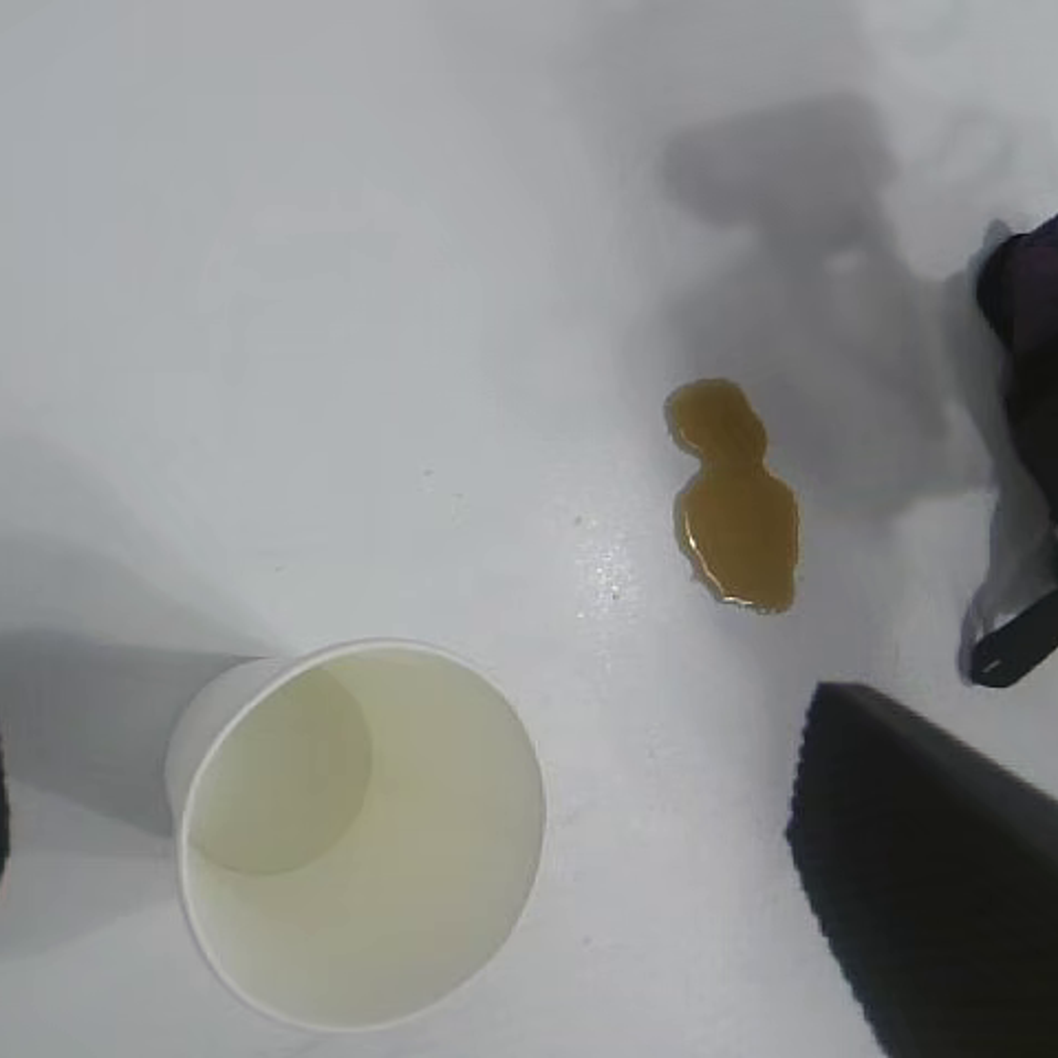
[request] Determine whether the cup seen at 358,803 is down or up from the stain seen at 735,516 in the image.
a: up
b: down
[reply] b: down
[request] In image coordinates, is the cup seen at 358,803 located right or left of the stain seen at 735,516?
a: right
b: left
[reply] b: left
